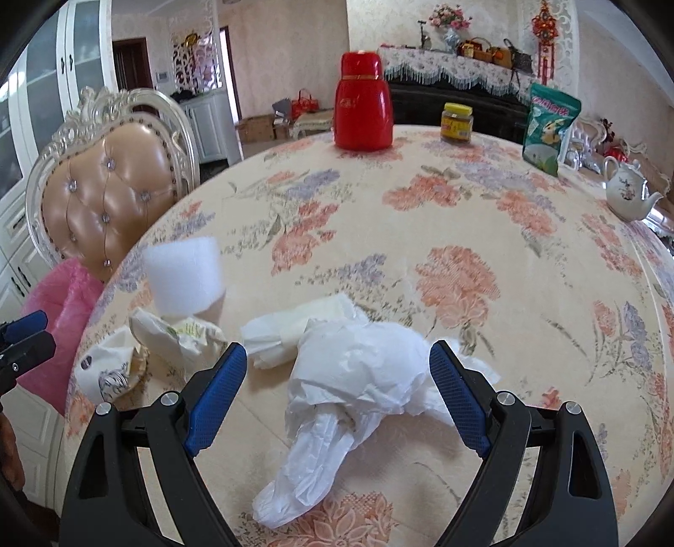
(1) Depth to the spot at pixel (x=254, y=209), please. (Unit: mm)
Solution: Approximately 362 mm.
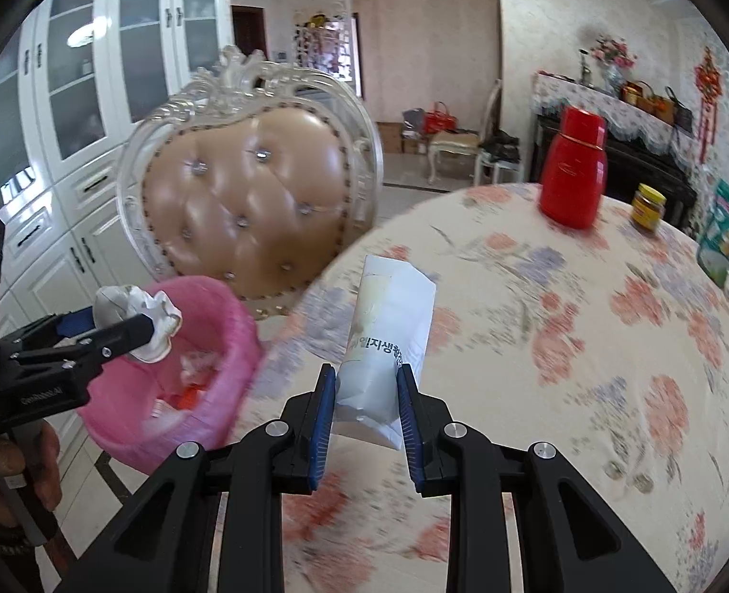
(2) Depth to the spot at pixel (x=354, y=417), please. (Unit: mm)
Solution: Approximately 108 mm.
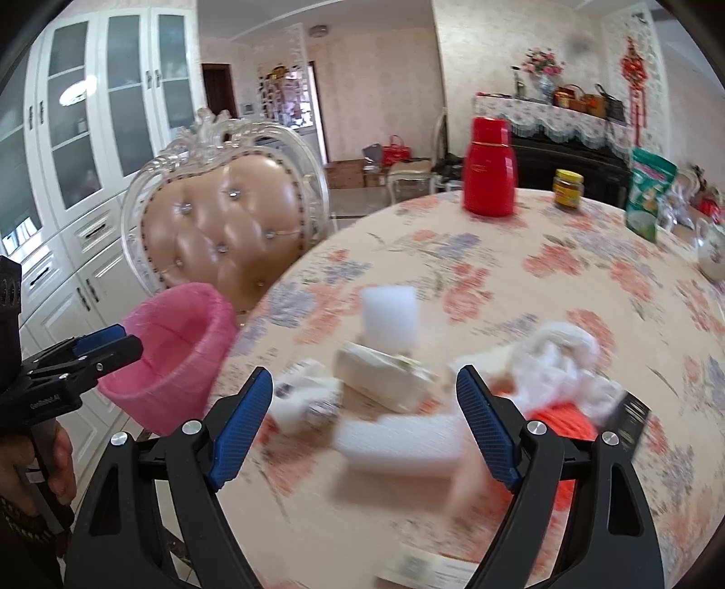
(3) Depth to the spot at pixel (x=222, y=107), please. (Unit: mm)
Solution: Approximately 2333 mm.
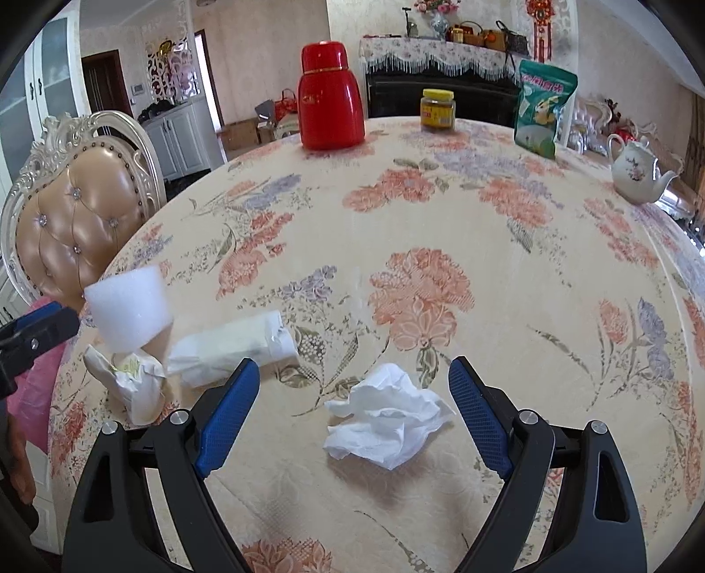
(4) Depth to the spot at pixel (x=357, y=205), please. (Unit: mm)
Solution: Approximately 329 mm.
